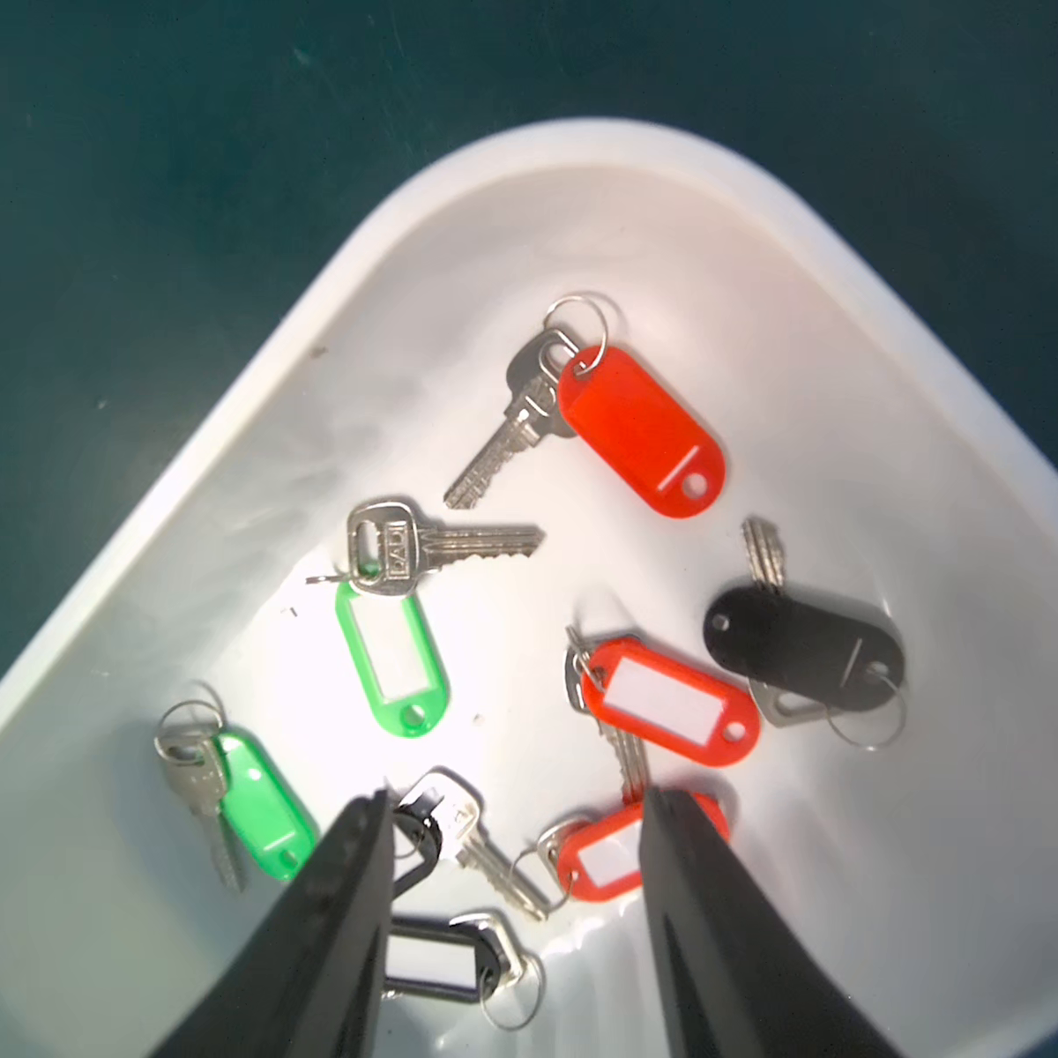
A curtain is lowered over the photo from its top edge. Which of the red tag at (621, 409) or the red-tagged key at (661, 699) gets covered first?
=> the red tag
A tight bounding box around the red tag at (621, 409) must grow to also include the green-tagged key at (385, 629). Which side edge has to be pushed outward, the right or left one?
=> left
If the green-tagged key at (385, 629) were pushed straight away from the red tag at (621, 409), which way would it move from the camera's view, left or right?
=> left
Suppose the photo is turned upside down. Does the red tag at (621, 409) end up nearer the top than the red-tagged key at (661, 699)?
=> no
